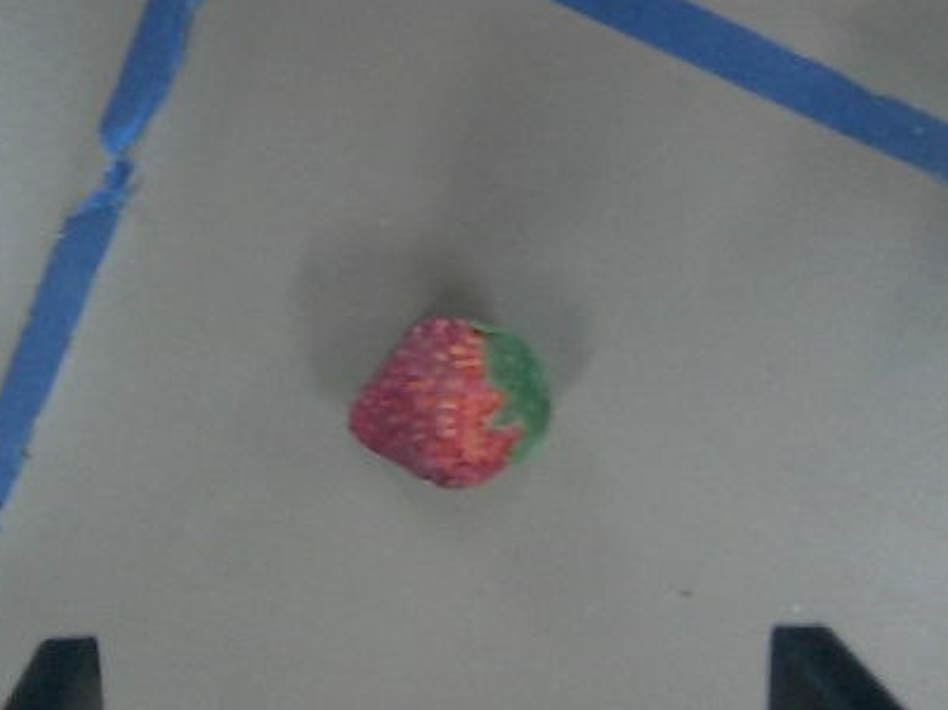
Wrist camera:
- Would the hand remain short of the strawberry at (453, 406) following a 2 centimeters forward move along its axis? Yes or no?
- yes
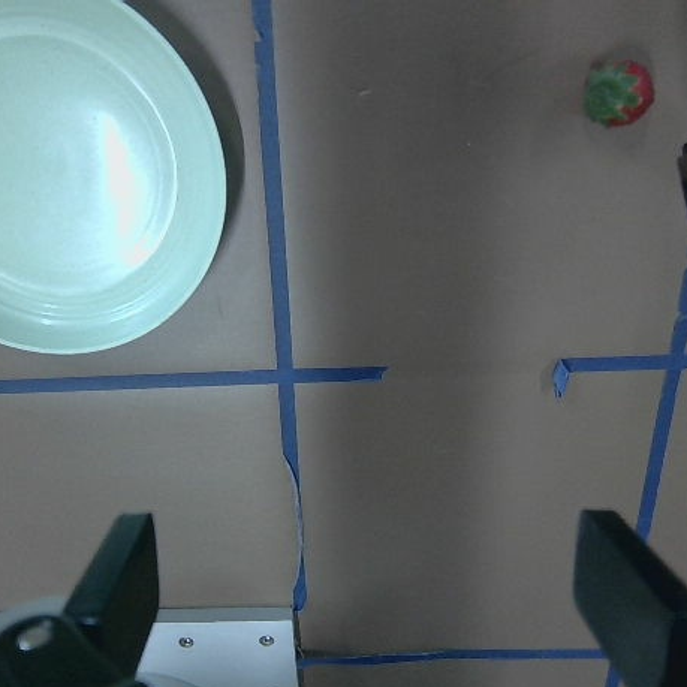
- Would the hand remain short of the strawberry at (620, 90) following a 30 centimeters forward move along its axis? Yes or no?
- no
